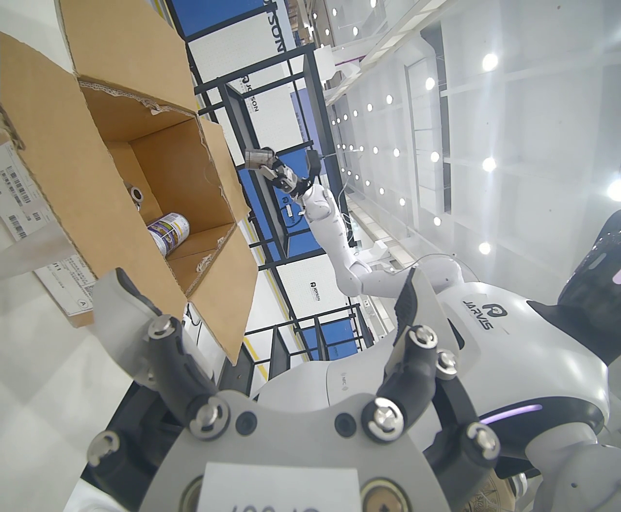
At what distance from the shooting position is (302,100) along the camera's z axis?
2.662m

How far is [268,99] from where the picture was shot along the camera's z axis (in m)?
2.621

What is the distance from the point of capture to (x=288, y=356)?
1.847 m

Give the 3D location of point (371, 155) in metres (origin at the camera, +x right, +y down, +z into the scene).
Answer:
(2.030, -2.855, 6.258)

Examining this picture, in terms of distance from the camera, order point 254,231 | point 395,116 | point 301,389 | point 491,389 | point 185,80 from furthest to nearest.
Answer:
point 395,116 → point 254,231 → point 301,389 → point 185,80 → point 491,389

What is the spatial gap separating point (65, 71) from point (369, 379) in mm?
576

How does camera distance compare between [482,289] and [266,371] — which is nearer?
[482,289]

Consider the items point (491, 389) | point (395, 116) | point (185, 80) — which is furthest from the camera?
point (395, 116)

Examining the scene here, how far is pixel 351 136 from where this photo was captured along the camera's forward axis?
650.5 centimetres

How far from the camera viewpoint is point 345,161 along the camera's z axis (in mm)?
6773

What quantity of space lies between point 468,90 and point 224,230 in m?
5.292

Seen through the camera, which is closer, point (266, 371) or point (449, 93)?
point (266, 371)

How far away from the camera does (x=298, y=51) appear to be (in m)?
0.762

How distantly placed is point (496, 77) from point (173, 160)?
5.103 meters

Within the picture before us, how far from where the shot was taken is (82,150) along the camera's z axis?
0.166 m

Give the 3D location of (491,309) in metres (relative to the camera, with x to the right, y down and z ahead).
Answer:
(0.323, 0.081, 0.372)

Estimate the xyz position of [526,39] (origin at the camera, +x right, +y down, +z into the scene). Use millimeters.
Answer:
(3187, -3061, 2735)

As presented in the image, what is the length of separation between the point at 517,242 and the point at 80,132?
5.462 metres

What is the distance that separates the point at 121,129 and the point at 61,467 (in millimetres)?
469

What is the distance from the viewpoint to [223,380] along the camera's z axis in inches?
62.15

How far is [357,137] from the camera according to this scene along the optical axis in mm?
6464

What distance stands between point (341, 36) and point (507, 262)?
5.538 metres
